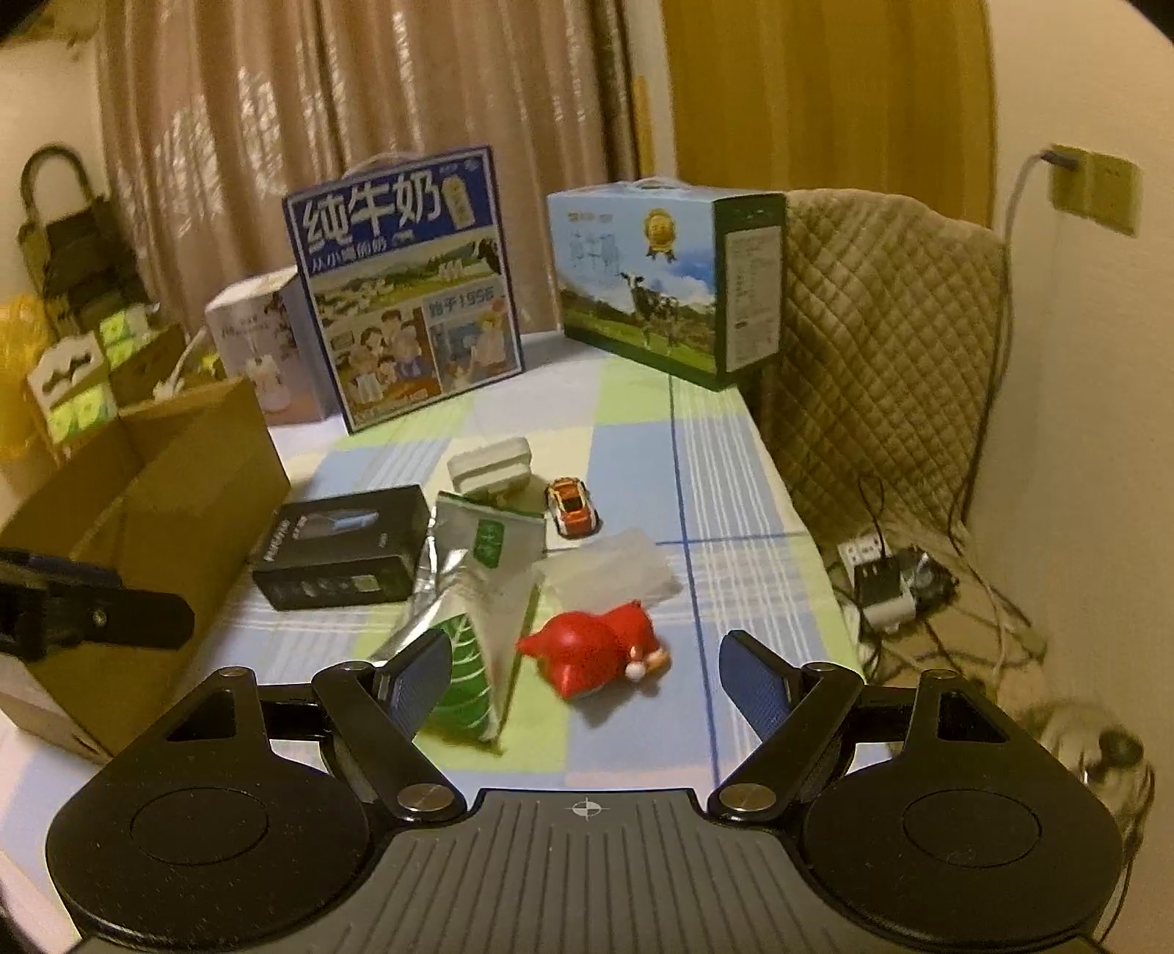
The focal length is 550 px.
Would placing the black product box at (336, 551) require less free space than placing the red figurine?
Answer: No.
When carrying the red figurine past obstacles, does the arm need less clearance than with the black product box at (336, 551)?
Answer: Yes.
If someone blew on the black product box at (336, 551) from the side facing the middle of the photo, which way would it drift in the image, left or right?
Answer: Left.
